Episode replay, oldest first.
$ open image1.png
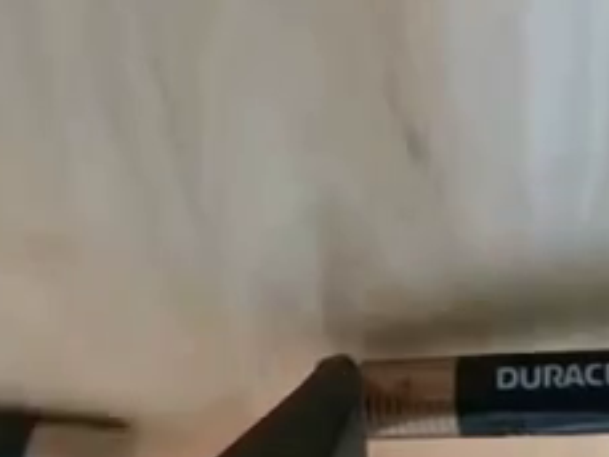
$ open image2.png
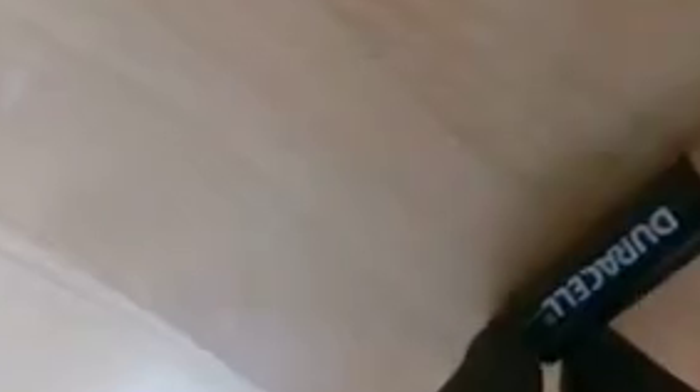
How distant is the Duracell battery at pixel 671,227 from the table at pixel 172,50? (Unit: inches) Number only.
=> 1.9
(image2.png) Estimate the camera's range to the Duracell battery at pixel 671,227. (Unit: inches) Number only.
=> 2.8
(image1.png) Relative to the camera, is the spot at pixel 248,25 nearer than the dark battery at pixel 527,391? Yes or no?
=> yes
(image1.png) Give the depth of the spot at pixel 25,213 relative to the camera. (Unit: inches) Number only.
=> 3.5
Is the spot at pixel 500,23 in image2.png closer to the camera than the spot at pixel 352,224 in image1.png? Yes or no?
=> yes
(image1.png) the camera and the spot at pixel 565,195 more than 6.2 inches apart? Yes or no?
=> no
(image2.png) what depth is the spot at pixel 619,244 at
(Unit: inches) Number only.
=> 2.9
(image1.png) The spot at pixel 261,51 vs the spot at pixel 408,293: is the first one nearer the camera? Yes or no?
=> yes
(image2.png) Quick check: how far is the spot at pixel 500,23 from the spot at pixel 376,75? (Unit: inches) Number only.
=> 0.4
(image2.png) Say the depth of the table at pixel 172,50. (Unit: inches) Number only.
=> 2.9
